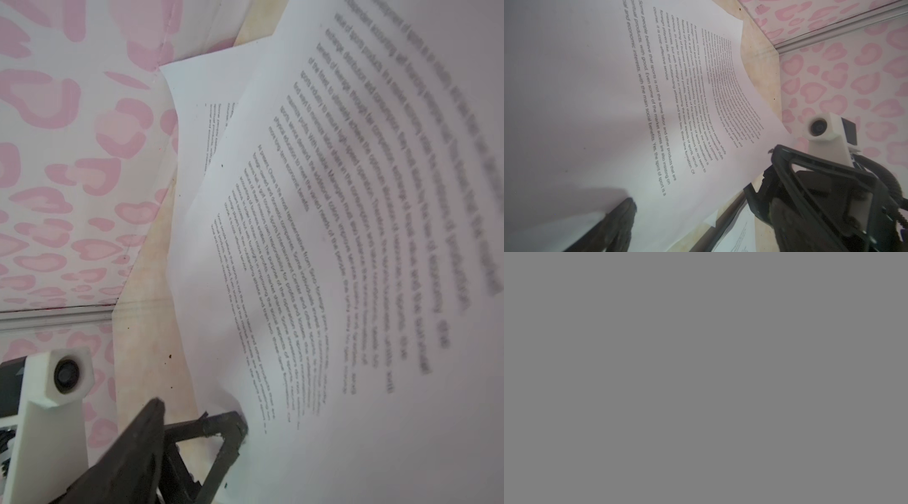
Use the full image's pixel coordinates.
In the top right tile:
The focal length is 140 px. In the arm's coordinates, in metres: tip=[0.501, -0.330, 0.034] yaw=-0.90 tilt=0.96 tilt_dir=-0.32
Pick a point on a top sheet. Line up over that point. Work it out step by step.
Top sheet: pixel (613, 109)
Spot straight below the gripper: (667, 191)
Error right in the image ≈ -0.039 m
Error up in the image ≈ 0.060 m
Image right, in the arm's axes = (cos(yaw), sin(yaw)) = (cos(-0.90), sin(-0.90)) = (0.622, -0.783)
Image up, in the arm's axes = (-sin(yaw), cos(yaw)) = (0.783, 0.622)
Move = error right × image right + error up × image up = -0.039 × (0.622, -0.783) + 0.060 × (0.783, 0.622) = (0.023, 0.068) m
Goal = tip + move = (0.501, -0.330) + (0.023, 0.068) = (0.524, -0.262) m
Length of the move = √(0.023² + 0.068²) = 0.072 m
Lined up before moving (within 0.02 m)? 0.072 ≥ 0.02, so no
